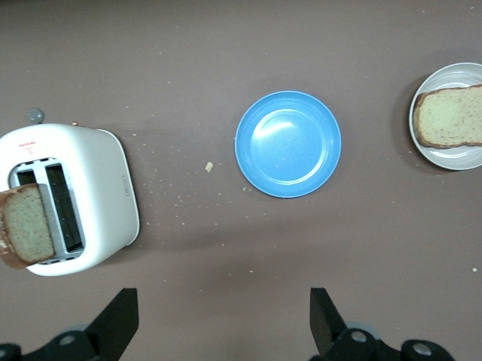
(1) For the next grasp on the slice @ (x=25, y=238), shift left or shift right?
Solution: Left
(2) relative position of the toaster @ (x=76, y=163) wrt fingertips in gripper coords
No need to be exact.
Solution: Left: 23 centimetres, up: 7 centimetres, forward: 25 centimetres
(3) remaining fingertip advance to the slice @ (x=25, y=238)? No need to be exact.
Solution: 21 centimetres
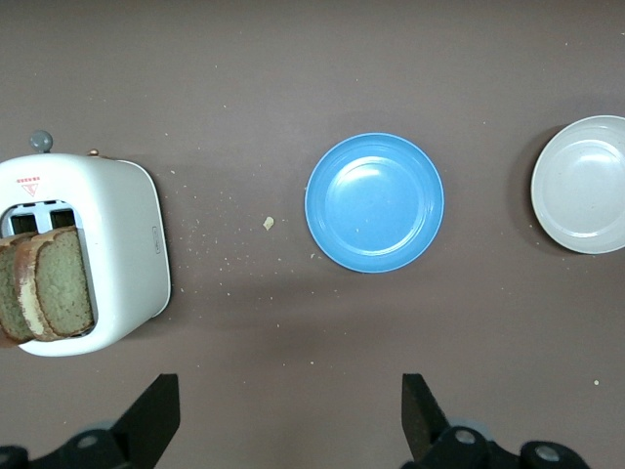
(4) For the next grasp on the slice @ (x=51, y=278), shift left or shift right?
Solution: Left
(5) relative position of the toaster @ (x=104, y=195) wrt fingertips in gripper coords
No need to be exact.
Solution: Left: 22 centimetres, up: 9 centimetres, forward: 26 centimetres
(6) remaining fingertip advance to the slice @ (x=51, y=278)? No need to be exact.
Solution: 20 centimetres
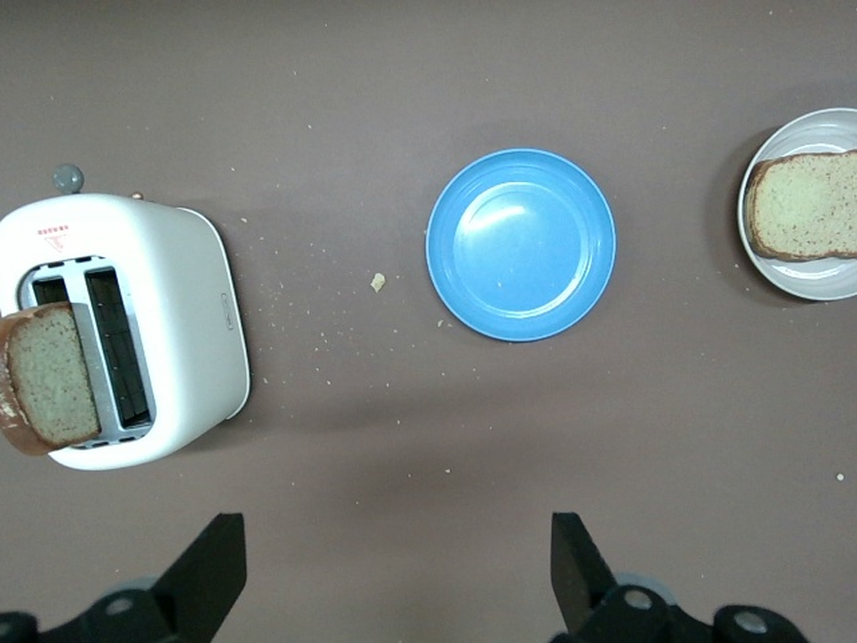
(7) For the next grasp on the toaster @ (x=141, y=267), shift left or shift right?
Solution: Left
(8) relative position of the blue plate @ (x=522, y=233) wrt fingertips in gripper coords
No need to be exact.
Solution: Right: 11 centimetres, up: 13 centimetres, forward: 40 centimetres
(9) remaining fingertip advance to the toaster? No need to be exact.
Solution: 25 centimetres
